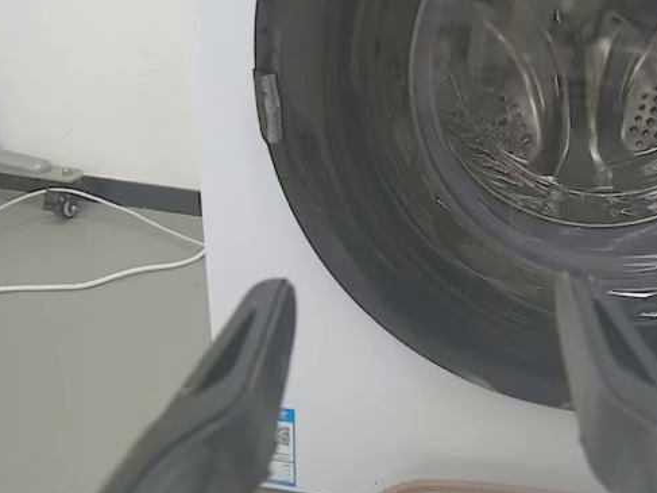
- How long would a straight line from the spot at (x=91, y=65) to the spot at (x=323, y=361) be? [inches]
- Best guess: 31.8 inches.
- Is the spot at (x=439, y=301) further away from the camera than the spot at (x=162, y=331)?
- No.
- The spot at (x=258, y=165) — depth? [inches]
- I'd estimate 20.2 inches.
